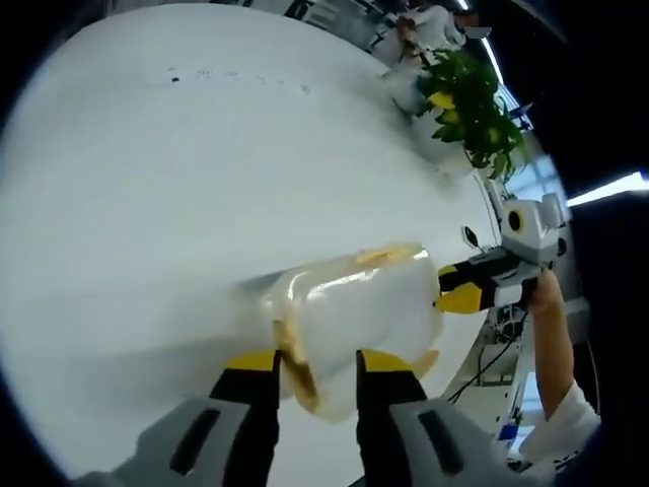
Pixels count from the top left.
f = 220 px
The depth of the yellow latch seen at <294, 355> is 10.3 cm.
The vector from the green potted plant seen at <477, 107> to pixel <258, 334> has a length of 57.5 cm.
The distance from the camera to the green potted plant seen at <477, 107> is 29.6 cm.
Between the white round table seen at <183, 172> and pixel <224, 140>, the lens is nearest to the white round table seen at <183, 172>.
Along the camera's viewing axis, pixel <207, 280> is 15.1 cm out.
Relative to the camera, pixel <162, 235> sits at a depth of 13.7 cm.
Taking depth into account, pixel <162, 235> and the yellow latch seen at <294, 355> are 13.6 cm apart.
Weighing pixel <184, 141> against pixel <494, 236> for camera distance, the nearer is pixel <184, 141>.
